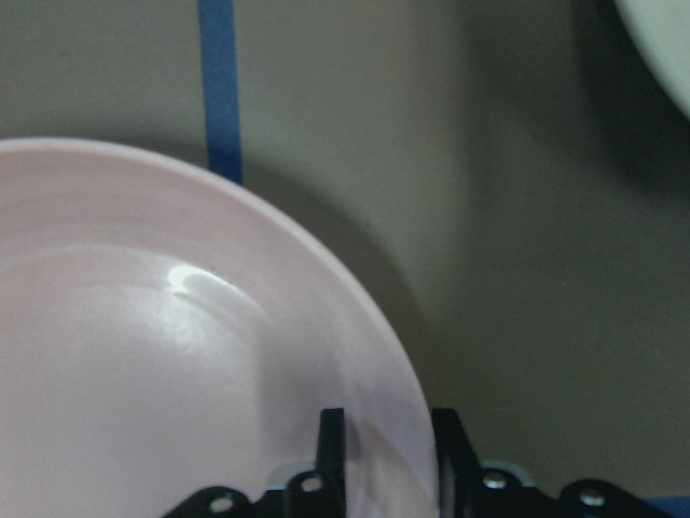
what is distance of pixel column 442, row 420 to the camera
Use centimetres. Estimated at 14.8 centimetres.
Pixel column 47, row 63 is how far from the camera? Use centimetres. 15.0 centimetres or so.
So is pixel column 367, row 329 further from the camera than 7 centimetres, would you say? yes
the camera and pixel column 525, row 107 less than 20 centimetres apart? yes
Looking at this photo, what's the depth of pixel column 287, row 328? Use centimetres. I'd estimate 16.0 centimetres.
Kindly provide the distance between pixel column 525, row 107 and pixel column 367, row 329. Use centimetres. Around 8.3 centimetres, point to point.
